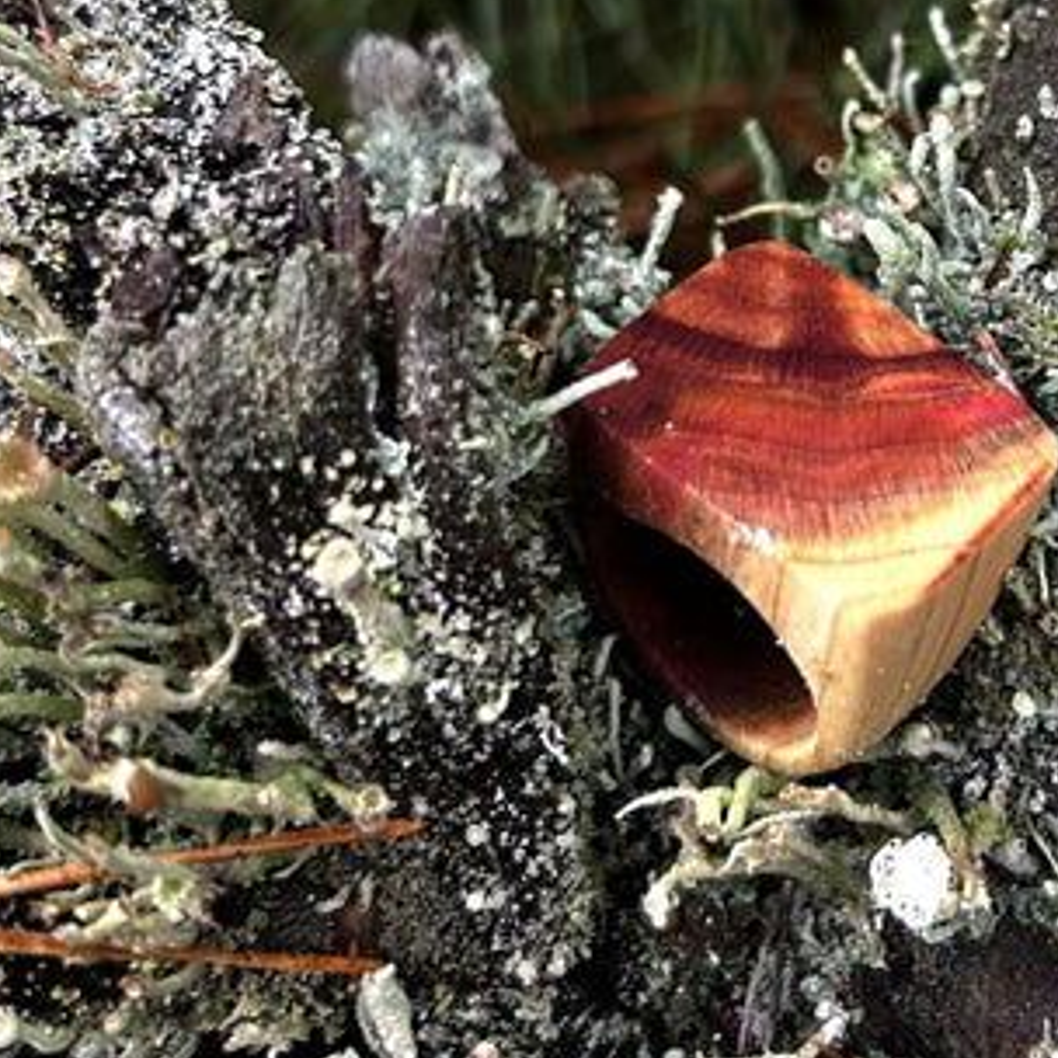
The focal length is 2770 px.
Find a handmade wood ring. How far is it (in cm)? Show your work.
Pixel: (798, 502)
Opposite edges: (736, 252), (861, 746)
Apparent size = √((861 - 736)² + (746 - 252)²) = 510 px
Physical size ≈ 2.9 cm
Depth = focal length · physical size / apparent size = 2770 · 2.9 / 510 = 15.8 cm
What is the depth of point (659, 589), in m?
0.169
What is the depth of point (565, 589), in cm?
16.7
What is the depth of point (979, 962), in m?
0.170
